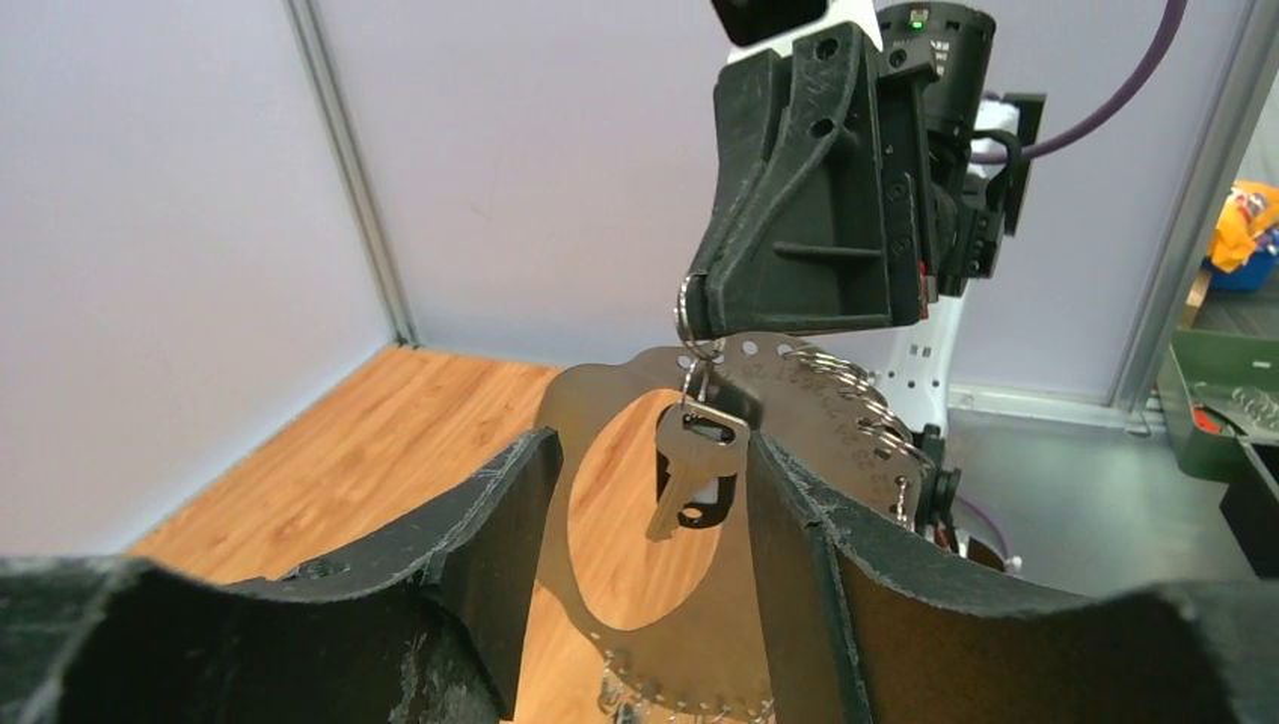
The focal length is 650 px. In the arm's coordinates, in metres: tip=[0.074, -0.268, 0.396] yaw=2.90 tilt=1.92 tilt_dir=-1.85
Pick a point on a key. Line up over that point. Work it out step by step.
Key: at (703, 436)
Going straight down, the gripper lands: below the image
Gap right in the image ≈ 0.014 m
Gap up in the image ≈ 0.014 m
Image right, in the arm's axes = (cos(yaw), sin(yaw)) = (cos(2.90), sin(2.90)) = (-0.971, 0.239)
Image up, in the arm's axes = (-sin(yaw), cos(yaw)) = (-0.239, -0.971)
Move = gap right * image right + gap up * image up = 0.014 * (-0.971, 0.239) + 0.014 * (-0.239, -0.971) = (-0.017, -0.010) m
Target = tip + move = (0.074, -0.268) + (-0.017, -0.010) = (0.057, -0.278) m
Distance to move = sqrt((-0.017)^2 + (-0.010)^2) = 0.01972 m
Lined up before moving (within 0.02 m)? 0.01972 < 0.02, so yes
